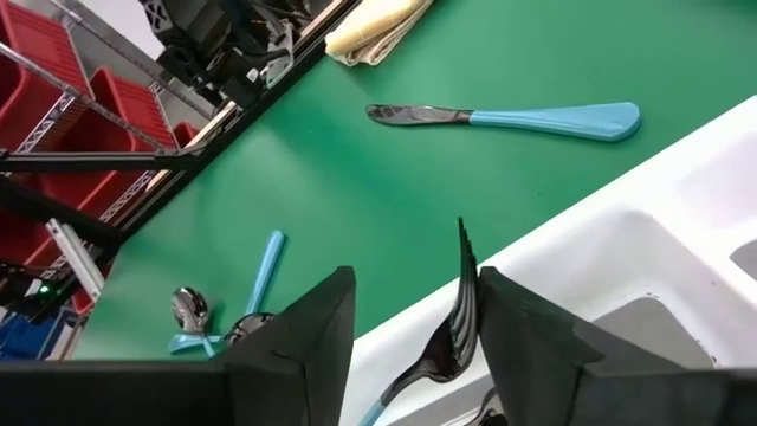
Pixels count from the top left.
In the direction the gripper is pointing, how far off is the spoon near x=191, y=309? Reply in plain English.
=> Something like 7.3 inches.
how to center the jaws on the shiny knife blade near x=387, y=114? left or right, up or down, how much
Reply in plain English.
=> 0.2 inches to the left and 0.9 inches up to line up with the shiny knife blade near x=387, y=114.
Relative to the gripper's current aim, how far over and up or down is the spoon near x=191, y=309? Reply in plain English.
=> Go 7.0 inches to the left and 5.5 inches down.
